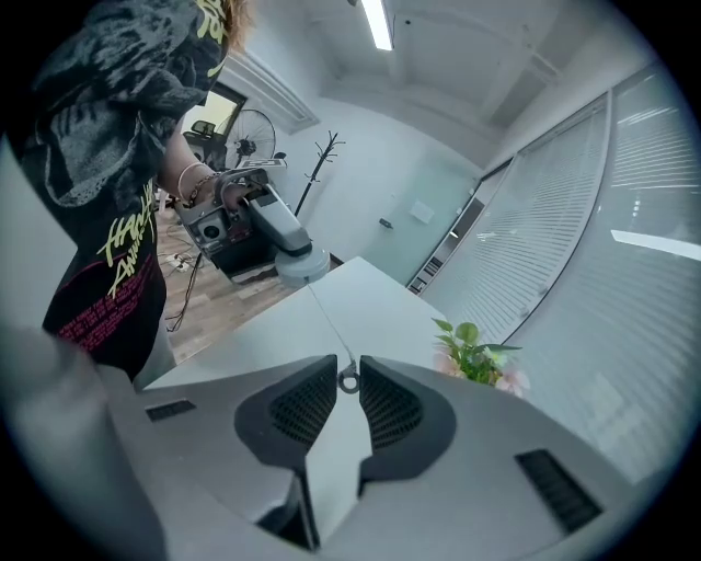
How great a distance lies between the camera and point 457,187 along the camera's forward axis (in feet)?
6.086

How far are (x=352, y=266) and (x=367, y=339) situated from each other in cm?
38.1

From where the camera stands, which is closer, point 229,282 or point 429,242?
point 229,282

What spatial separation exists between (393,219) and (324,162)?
1448 mm

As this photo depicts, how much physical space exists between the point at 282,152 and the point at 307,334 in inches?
118.22

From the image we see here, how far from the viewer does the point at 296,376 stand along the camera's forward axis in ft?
0.238

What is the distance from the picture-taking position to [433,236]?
2.097 metres

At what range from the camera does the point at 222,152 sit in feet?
5.126

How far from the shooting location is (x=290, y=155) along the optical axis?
245.1cm

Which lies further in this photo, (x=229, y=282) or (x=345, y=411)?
(x=229, y=282)

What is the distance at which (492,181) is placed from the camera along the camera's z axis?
149.4 centimetres

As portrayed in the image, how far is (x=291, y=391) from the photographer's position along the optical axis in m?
0.062

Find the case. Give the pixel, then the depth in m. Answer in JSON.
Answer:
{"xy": [301, 266], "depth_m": 0.144}

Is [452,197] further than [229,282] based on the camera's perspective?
Yes

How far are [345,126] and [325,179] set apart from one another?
3.107 ft

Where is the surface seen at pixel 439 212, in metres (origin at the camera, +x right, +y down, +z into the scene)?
(1.201, -0.876, 1.999)

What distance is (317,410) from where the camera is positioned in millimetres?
79

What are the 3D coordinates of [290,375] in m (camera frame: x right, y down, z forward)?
(-0.030, 0.049, 0.072)
